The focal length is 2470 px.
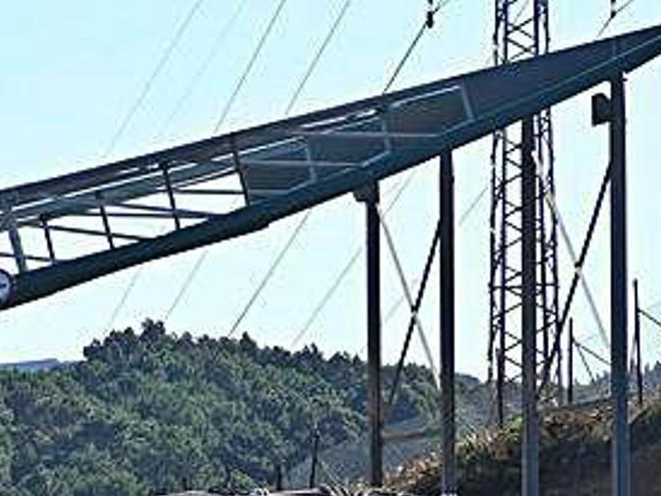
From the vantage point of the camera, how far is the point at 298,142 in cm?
3756

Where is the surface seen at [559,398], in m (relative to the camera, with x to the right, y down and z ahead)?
(4.63, 3.04, 49.93)

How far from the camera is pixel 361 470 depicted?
172 ft

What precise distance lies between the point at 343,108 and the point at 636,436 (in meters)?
17.6

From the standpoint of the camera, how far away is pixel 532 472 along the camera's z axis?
37811 mm

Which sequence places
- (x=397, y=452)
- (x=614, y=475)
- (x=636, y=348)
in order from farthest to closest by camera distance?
(x=397, y=452)
(x=636, y=348)
(x=614, y=475)

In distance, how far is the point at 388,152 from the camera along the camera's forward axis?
37334mm

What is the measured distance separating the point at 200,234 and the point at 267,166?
1.61 m

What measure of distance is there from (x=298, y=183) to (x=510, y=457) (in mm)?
18934

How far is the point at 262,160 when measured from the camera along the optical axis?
122ft

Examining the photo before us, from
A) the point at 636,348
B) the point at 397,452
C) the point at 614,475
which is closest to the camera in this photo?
the point at 614,475

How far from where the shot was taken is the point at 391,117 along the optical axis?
3777 cm

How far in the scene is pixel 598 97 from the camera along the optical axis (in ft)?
121

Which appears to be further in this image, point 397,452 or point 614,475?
point 397,452

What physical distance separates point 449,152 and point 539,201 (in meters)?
4.99

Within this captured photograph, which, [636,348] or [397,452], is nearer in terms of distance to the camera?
[636,348]

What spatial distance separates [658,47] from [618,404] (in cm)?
547

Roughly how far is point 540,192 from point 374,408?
4.52 m

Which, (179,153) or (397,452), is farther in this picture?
(397,452)

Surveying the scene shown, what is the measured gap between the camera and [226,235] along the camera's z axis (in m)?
36.5

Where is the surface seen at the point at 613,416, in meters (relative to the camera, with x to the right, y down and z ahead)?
(4.15, 2.47, 36.24)

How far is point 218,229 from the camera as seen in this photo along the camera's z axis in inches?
1427

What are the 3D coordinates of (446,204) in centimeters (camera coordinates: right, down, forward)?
(183, -68, 3895)
